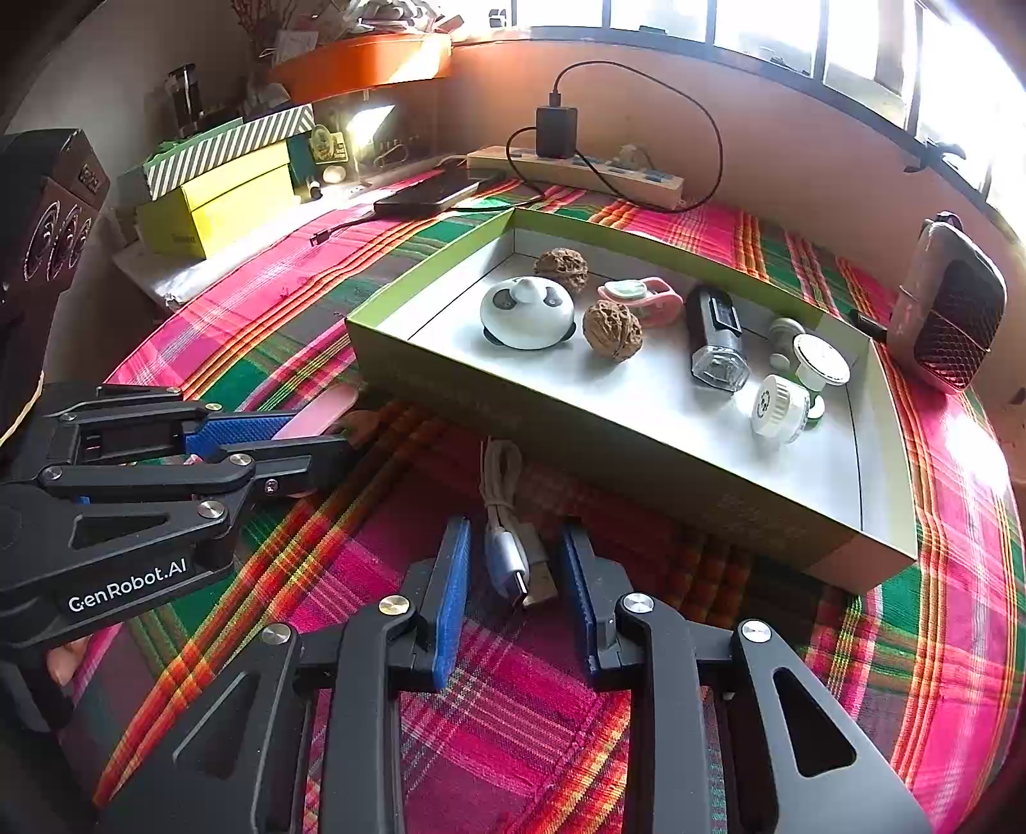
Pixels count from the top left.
With the box at 706,507 as the goal, is the required motion of the white panda-like gadget at 528,313 to the left or to the right in the image?
Answer:
right
Find the white panda-like gadget at 528,313 in the image. Is the black flashlight at 715,340 to the right or left of it?
Answer:
right
For reaching the white panda-like gadget at 528,313, does the box at 706,507 go up or down in the picture?
Answer:
up
I'm curious, is the white panda-like gadget at 528,313 narrower than 8 centimeters?
Answer:
yes
Does moving the box at 706,507 to where the white panda-like gadget at 528,313 is mean moving it farther from the camera or closer to the camera?
Answer:
farther
Image-space vertical direction of the black flashlight at 715,340 relative to the box at 706,507: up or down?
Answer:
up
